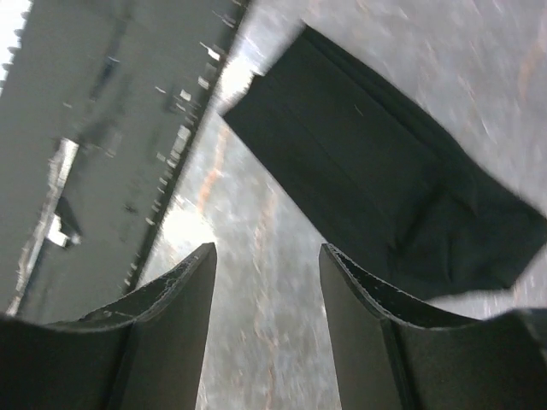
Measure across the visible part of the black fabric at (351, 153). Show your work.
Physical size ≈ 21.8 cm
Opposite edges: (264, 76), (503, 288)
Apparent size = √((503 − 264)² + (288 − 76)²) = 319 px
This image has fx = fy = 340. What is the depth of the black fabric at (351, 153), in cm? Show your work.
Distance = focal length × physical size / apparent size = 340 × 21.8 / 319 = 23.2 cm
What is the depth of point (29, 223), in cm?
21.2
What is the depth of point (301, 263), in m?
0.226
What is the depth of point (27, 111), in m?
0.205
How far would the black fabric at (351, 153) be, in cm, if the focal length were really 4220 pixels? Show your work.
Distance = focal length × physical size / apparent size = 4220 × 21.8 / 319 = 288.4 cm
